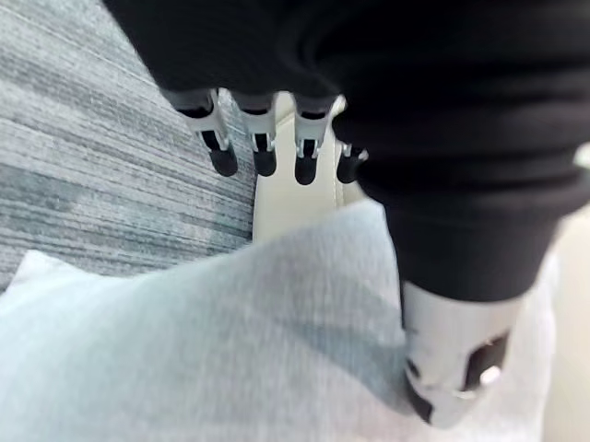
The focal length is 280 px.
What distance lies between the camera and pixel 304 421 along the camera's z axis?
0.226 feet

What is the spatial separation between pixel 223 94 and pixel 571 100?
1.599ft

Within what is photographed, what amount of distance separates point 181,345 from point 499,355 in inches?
3.37

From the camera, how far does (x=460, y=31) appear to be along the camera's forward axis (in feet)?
0.128

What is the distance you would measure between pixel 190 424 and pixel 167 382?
1.4 cm

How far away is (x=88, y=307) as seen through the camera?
0.410 ft

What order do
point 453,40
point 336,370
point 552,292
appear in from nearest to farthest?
point 453,40 → point 336,370 → point 552,292

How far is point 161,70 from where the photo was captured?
7.1cm

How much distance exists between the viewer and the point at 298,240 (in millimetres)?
93

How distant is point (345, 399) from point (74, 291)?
162 mm

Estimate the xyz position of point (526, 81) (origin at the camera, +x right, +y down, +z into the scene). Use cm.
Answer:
(3.2, -2.1, 3.9)

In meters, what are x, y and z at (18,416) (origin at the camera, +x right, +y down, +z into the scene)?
(-0.103, 0.067, 0.099)

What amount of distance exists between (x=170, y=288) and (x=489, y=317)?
0.095 metres

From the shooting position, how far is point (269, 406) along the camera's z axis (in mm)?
69

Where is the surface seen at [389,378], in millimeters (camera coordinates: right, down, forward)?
(24, 39, 75)

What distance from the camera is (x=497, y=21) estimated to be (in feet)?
0.121

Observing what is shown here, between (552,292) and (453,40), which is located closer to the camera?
(453,40)

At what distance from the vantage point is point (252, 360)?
7.6 cm

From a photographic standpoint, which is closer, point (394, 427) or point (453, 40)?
point (453, 40)

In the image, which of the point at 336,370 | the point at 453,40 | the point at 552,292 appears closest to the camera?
the point at 453,40

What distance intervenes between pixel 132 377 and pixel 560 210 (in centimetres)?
11.4

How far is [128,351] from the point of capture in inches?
3.66
